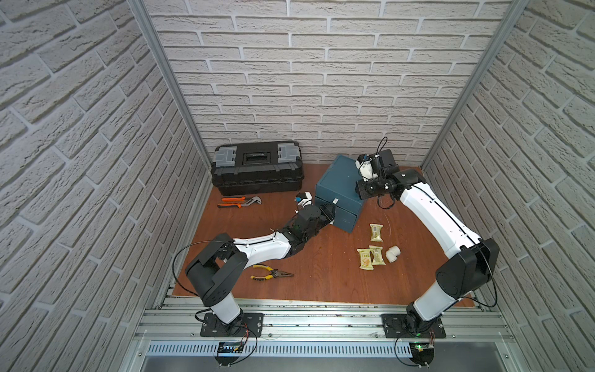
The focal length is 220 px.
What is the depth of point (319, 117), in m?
1.048
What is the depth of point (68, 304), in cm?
52.4
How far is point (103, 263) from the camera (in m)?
0.612
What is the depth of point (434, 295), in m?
0.573
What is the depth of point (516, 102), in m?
0.718
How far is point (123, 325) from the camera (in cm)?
68.8
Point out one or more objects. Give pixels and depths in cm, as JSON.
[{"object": "black plastic toolbox", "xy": [265, 167], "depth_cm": 98.8}]
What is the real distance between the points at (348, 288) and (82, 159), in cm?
88.1
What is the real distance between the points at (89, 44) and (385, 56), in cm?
89.0
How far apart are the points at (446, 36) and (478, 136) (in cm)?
38.7
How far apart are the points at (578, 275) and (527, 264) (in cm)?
12.8
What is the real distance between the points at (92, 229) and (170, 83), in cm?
60.6
